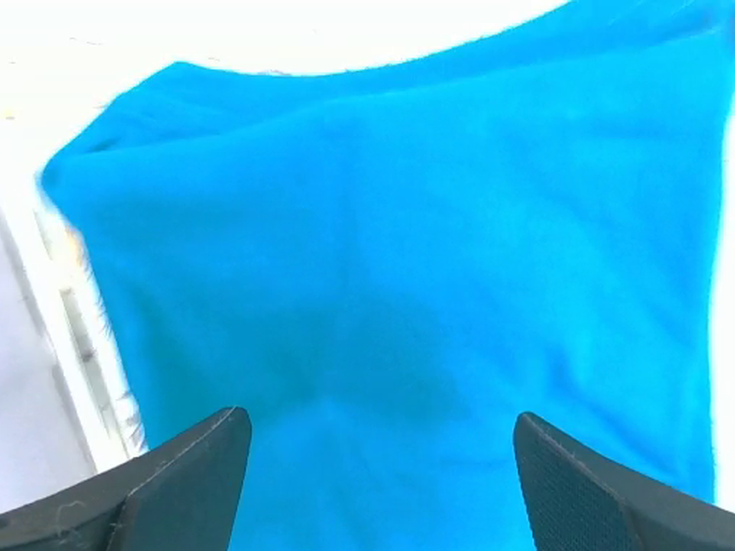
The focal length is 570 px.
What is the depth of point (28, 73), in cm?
19.5
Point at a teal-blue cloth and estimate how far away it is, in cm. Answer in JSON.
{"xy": [391, 259], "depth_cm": 17.9}
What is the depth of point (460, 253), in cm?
17.8
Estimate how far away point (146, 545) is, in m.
0.088
